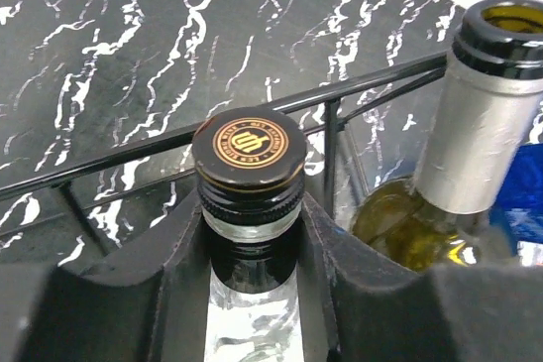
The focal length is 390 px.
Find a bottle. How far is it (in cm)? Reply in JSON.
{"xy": [248, 150], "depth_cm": 9.3}
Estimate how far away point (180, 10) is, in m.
0.32
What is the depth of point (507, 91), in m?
0.10
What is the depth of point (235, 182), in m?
0.09
